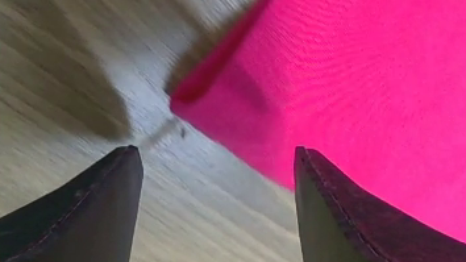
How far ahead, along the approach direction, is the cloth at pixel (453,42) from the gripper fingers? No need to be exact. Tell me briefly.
Something like 43 millimeters.
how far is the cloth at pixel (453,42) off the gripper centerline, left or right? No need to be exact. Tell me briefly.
79 millimeters to the right to line up with the cloth at pixel (453,42).
